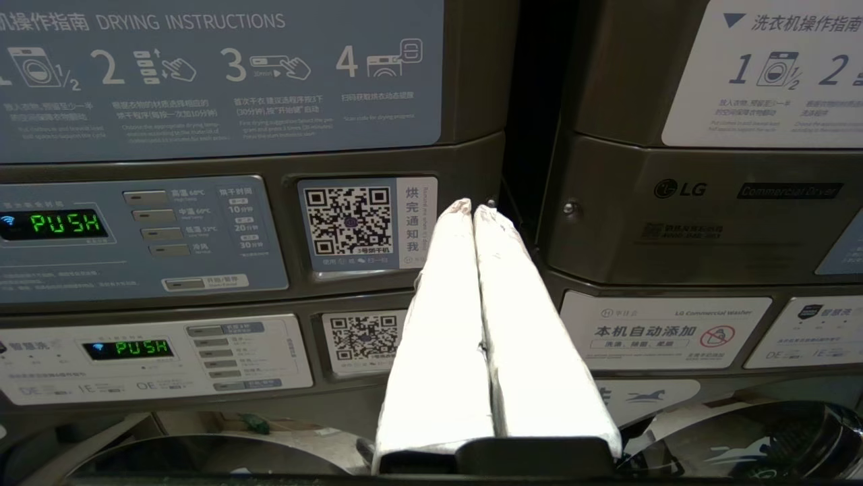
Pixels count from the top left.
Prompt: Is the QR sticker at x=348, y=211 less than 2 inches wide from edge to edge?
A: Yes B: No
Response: B

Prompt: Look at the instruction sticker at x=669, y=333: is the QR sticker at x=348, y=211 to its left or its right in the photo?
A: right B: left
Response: B

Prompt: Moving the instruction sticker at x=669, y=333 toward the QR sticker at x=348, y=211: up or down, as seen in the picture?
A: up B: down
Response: A

